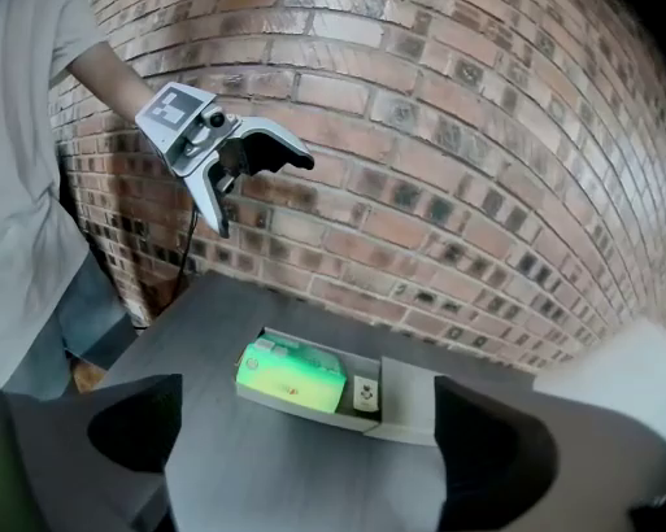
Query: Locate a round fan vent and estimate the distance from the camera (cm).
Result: I can't answer that: there isn't a round fan vent in the photo.
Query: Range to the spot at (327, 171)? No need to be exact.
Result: 33 cm
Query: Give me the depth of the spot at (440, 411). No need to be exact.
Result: 9 cm
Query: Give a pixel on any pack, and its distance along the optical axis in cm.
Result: (291, 371), 21 cm
